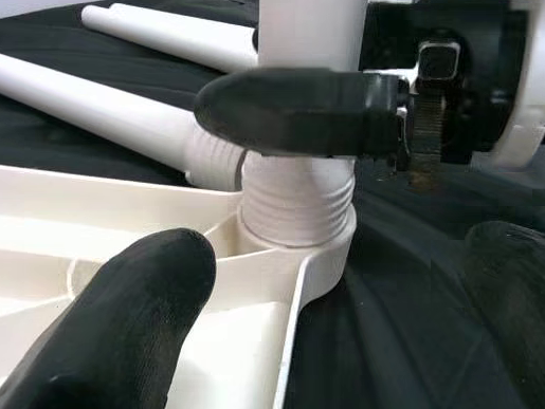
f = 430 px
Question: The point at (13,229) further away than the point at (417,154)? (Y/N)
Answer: Y.

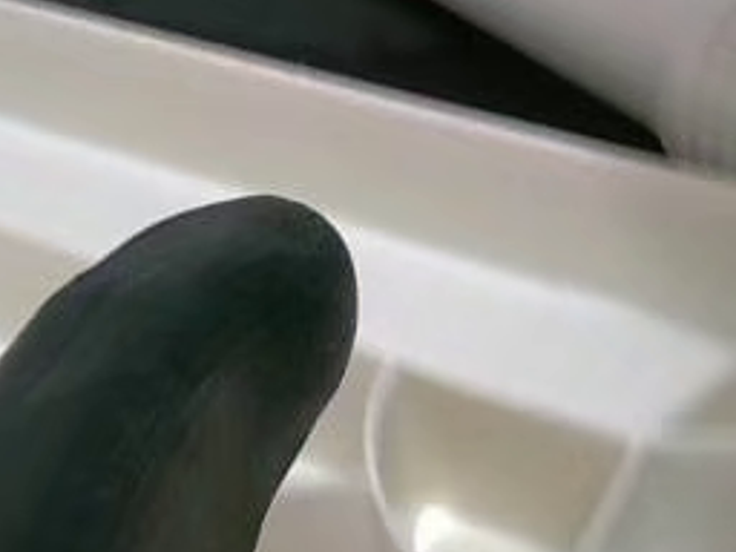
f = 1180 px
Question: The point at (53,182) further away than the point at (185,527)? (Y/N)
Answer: Y.

